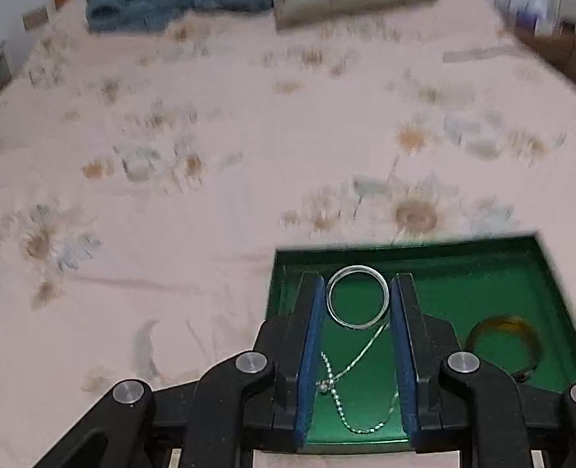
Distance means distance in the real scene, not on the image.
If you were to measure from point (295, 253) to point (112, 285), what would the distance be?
236mm

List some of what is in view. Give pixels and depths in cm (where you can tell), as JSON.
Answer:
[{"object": "bed", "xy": [216, 158], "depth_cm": 63.9}, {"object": "silver chain", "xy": [335, 395]}, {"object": "thin silver ring", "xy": [358, 298]}]

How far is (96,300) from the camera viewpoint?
45.8cm

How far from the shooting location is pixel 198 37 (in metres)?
1.143

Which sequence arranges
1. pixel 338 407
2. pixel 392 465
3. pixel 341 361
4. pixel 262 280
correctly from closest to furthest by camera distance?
pixel 392 465 → pixel 338 407 → pixel 341 361 → pixel 262 280

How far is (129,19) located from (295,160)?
98.5 centimetres

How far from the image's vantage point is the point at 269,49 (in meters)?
0.992

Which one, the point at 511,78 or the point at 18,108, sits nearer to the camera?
the point at 511,78

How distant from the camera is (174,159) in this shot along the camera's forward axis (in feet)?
2.149

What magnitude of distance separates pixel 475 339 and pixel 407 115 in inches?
17.61

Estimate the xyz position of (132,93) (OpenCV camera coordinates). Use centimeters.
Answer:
(-39.6, -32.9, 90.9)

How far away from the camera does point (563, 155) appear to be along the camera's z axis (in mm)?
531

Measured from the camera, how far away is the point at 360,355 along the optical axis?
14.51 inches

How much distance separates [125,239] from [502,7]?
1.654 m

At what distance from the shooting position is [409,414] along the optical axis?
67 millimetres

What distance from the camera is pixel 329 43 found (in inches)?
38.32

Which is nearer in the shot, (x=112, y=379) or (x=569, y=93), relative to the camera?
(x=112, y=379)

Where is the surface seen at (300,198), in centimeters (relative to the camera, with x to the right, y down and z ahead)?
(1.7, -4.7, 54.4)
